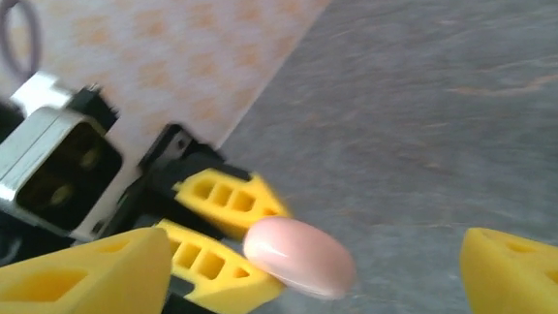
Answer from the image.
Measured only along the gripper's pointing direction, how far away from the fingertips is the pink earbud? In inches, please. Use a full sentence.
The forward offset of the pink earbud from the gripper's fingertips along the gripper's pointing direction is 1.6 inches.
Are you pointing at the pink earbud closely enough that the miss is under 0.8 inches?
No.
